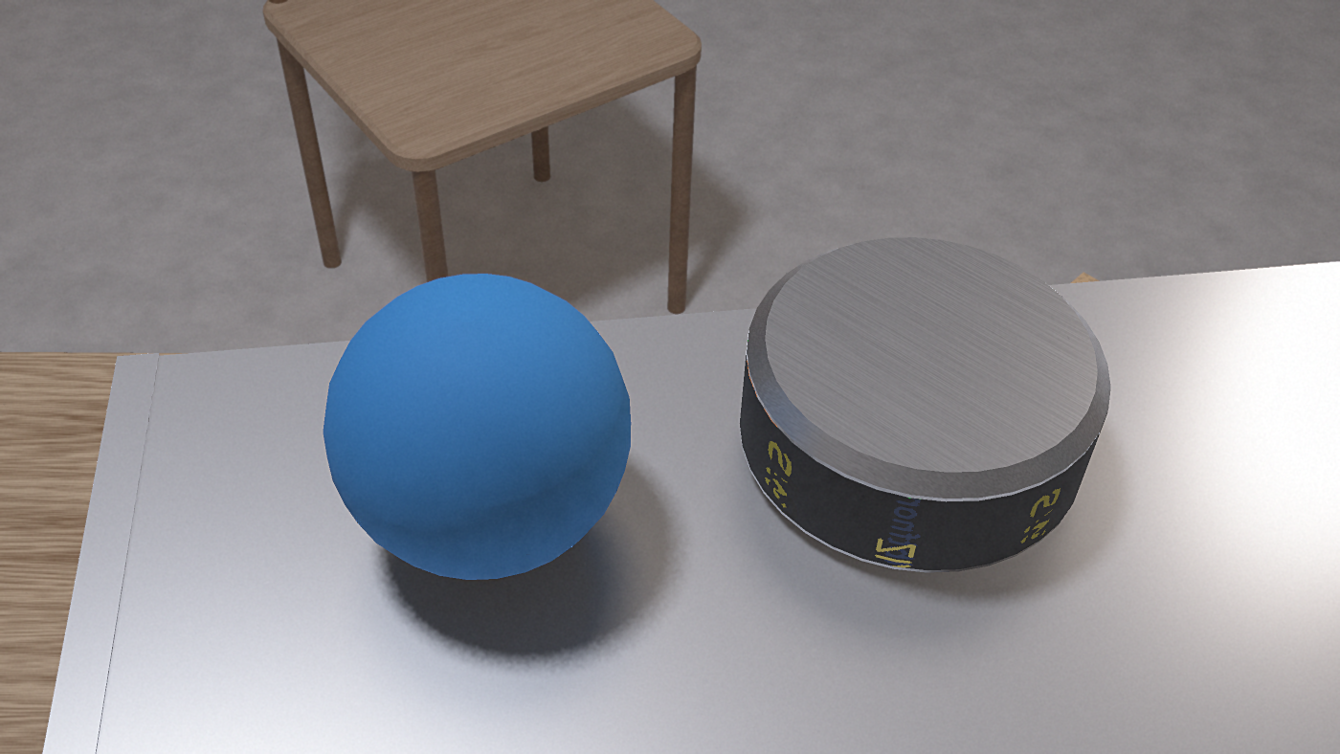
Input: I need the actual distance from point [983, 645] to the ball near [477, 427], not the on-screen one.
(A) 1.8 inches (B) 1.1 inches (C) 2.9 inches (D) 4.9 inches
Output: D
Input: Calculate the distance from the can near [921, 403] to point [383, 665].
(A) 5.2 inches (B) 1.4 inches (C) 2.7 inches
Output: A
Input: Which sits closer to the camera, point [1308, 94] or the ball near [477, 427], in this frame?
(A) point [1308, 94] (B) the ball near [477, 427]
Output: B
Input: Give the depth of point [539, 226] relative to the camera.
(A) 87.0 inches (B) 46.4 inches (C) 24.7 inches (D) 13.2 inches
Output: A
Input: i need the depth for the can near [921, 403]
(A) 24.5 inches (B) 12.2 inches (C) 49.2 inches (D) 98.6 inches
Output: B
